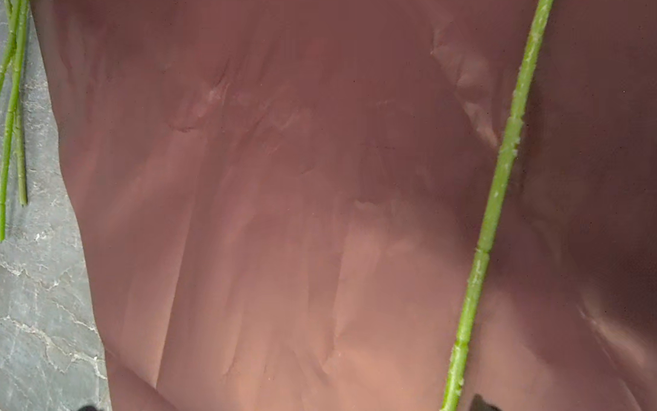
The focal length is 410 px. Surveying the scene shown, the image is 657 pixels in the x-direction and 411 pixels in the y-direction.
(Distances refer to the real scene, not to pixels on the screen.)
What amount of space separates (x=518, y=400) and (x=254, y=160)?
0.532ft

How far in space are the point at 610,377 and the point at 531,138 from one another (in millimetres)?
88

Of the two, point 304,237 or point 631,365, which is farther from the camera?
point 304,237

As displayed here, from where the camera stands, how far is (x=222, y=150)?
9.36 inches

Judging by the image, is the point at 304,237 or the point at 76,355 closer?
the point at 304,237

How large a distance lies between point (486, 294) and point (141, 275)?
20.4 cm

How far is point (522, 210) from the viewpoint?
177mm

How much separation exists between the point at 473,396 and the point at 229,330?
0.411 feet

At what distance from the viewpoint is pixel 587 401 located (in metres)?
0.165

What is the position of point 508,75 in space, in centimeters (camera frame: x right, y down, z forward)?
(7.6, -5.2, 18.3)

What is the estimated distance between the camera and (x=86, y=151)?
28.8 centimetres

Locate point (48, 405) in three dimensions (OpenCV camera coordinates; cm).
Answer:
(-21.0, 14.0, 28.5)

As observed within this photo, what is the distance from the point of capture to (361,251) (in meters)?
0.201

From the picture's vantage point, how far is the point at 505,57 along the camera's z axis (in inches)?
7.22

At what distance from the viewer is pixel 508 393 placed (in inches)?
6.87

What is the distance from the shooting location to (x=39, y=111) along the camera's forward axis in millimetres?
317

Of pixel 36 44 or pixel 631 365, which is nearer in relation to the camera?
pixel 631 365
